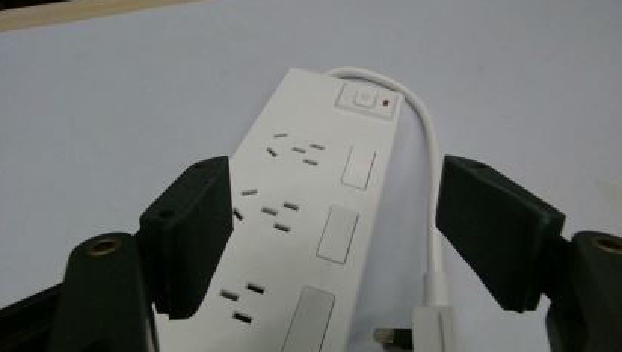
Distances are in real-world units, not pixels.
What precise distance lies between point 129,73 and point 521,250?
0.29 meters

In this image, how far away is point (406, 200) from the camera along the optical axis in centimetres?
20.4

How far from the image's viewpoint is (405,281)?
17.2cm

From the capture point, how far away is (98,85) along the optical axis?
10.11 inches

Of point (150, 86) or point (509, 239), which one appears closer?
point (509, 239)

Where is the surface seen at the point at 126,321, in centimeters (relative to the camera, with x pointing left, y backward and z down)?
(2.9, -5.1, 2.3)

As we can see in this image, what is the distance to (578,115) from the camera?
0.859ft

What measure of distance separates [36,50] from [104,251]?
1.021ft

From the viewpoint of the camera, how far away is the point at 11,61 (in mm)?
270

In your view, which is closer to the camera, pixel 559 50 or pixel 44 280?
pixel 44 280

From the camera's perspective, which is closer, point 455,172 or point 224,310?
point 455,172

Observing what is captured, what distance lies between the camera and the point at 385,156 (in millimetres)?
191

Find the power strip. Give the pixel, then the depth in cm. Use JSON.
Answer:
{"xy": [296, 221], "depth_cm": 16.2}

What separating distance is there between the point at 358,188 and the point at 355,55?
170mm

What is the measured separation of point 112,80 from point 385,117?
0.709 ft

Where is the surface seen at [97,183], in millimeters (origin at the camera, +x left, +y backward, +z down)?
(130, -200, 5)

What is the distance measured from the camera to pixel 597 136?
24.8cm

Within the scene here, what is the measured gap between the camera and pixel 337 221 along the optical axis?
16.3cm
